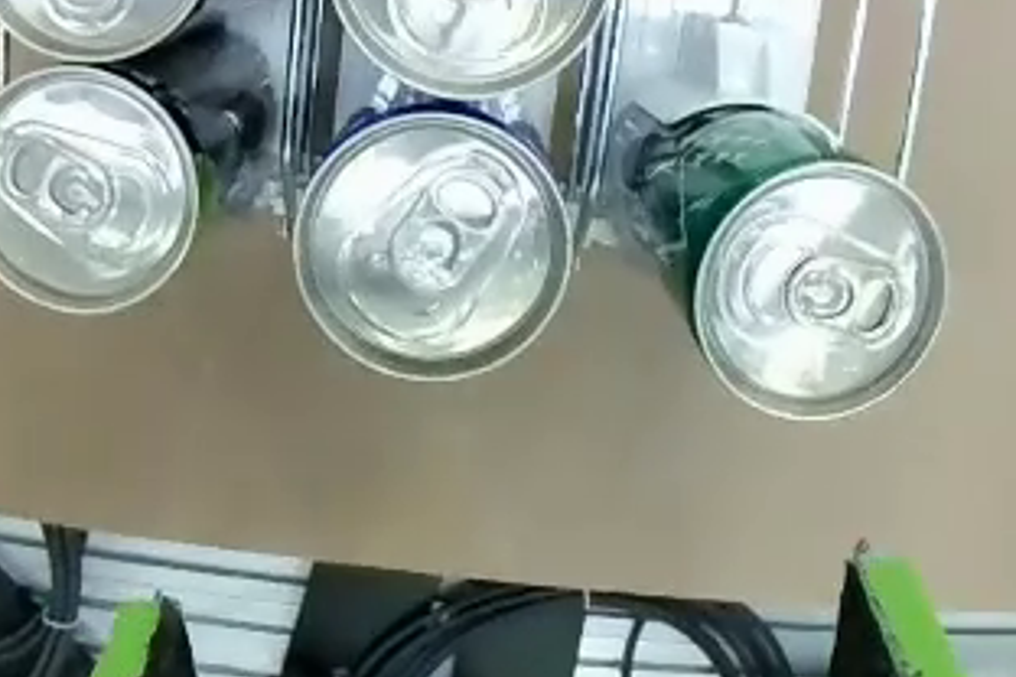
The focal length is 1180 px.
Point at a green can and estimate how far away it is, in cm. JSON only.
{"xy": [818, 281], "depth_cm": 21.7}
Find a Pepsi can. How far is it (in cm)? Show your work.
Location: (76, 180)
Opposite edges: (95, 69), (152, 293)
Span in the image = √((152 - 95)² + (293 - 69)²) = 231 px
Actual span ≈ 4.7 cm
Depth = focal length × actual span / span in the image = 1180 × 4.7 / 231 = 24.0 cm
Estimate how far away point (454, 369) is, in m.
0.223
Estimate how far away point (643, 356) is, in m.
0.373
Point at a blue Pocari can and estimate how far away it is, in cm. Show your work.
Location: (428, 248)
Opposite edges: (294, 244), (568, 244)
Span in the image = 568 - 294 = 274 px
Actual span ≈ 5.1 cm
Depth = focal length × actual span / span in the image = 1180 × 5.1 / 274 = 22.0 cm
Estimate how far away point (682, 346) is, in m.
0.372
